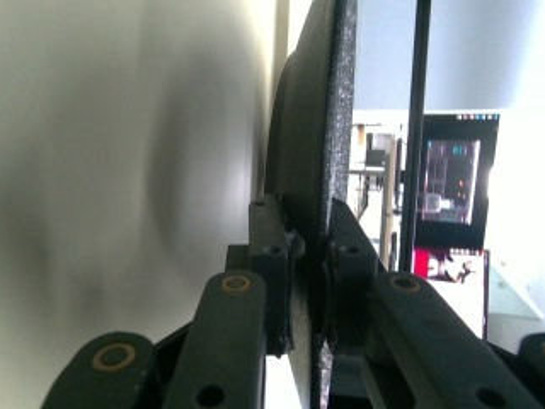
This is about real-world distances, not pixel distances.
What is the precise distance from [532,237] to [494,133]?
2.347ft

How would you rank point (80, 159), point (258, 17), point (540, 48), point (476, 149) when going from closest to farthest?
1. point (80, 159)
2. point (258, 17)
3. point (540, 48)
4. point (476, 149)

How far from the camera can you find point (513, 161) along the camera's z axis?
7.229 feet

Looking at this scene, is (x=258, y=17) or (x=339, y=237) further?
(x=258, y=17)

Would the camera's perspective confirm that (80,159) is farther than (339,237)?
Yes

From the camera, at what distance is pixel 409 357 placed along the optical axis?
5.6 centimetres

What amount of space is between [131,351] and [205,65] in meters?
0.15

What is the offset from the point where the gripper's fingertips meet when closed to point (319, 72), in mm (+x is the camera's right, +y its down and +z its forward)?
(5, -38, -24)

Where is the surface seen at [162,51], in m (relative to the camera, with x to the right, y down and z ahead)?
(-0.044, -0.061, 0.146)

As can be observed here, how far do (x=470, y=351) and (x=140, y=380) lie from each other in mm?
47

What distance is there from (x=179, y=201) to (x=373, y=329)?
0.366 feet

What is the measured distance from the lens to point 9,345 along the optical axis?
9.4 cm

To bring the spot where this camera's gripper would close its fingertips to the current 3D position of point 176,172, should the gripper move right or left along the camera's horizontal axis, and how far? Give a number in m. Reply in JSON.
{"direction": "left", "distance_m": 0.048}

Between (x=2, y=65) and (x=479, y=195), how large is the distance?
247.6cm

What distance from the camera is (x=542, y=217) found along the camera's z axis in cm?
225.0

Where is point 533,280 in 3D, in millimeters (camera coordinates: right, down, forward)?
(1654, 480, 2370)

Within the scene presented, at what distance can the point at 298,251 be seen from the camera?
90mm

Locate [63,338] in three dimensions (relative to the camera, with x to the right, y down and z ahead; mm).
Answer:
(-63, 41, 110)

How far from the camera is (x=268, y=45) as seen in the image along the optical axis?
245 millimetres

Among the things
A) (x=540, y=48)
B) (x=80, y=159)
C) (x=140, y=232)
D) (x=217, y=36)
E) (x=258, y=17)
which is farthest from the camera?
(x=540, y=48)

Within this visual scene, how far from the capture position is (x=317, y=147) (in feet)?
0.29

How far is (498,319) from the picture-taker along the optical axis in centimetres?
258.2

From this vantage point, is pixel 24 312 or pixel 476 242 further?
pixel 476 242

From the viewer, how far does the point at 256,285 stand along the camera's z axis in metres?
0.07

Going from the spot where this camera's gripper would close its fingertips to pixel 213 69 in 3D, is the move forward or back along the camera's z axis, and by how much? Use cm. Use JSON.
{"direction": "forward", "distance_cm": 7.1}

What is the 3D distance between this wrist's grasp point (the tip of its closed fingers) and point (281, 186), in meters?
0.02

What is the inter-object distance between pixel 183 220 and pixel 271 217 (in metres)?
0.07
